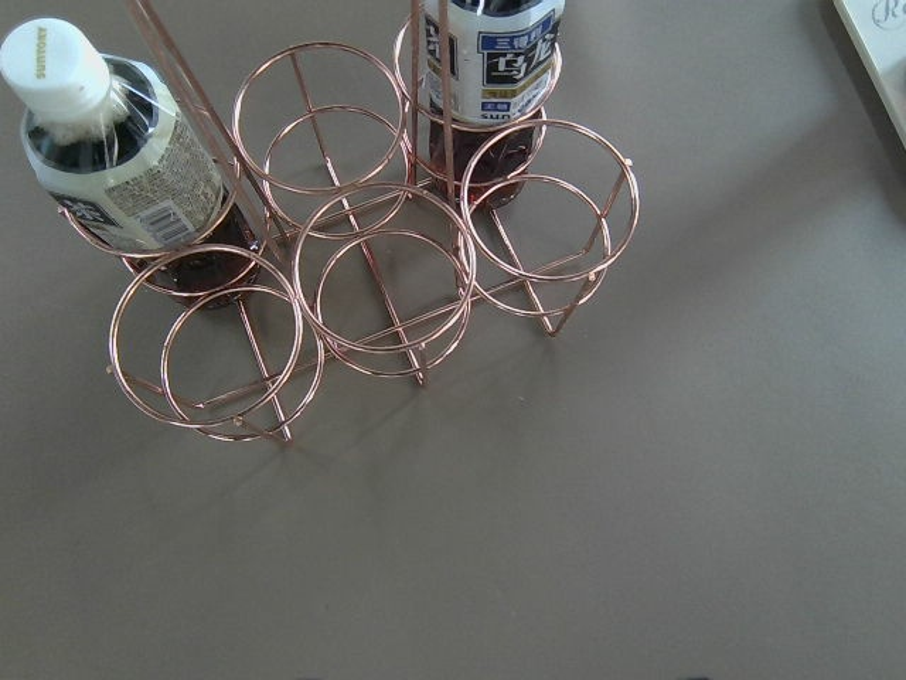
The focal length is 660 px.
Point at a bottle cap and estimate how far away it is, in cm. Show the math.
Position in the image: (54, 70)
Opposite edges: (20, 96), (88, 41)
Span in pixels = √((88 - 20)² + (96 - 41)²) = 87 px
Actual span ≈ 3.0 cm
Depth = focal length × actual span / span in pixels = 660 × 3.0 / 87 = 22.8 cm
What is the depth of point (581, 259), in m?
0.438
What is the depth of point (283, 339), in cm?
42.2
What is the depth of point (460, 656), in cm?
37.4
